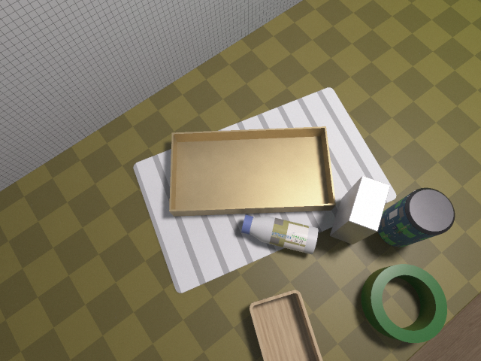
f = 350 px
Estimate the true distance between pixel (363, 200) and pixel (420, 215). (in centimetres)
8

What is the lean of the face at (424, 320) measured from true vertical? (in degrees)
0

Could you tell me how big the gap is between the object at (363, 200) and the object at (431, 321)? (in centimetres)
5

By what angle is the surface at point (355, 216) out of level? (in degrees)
0

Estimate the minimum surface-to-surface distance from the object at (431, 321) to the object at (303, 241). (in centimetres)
9

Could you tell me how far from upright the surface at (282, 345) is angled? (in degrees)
90

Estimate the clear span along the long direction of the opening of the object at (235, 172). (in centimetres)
26

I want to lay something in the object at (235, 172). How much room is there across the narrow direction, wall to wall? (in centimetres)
14

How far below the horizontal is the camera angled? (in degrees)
71

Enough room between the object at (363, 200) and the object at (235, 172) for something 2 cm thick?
Nope

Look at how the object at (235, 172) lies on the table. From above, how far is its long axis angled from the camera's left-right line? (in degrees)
2

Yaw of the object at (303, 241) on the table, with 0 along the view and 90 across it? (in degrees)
71

